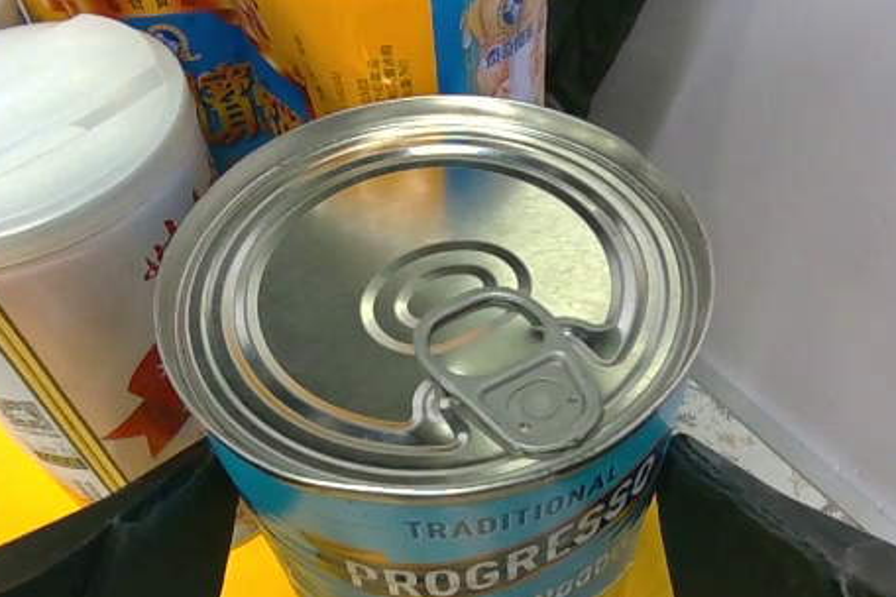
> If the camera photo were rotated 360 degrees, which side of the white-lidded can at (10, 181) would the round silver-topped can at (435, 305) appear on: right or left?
Right.
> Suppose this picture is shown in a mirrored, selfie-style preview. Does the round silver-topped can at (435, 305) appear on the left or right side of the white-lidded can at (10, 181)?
Left.
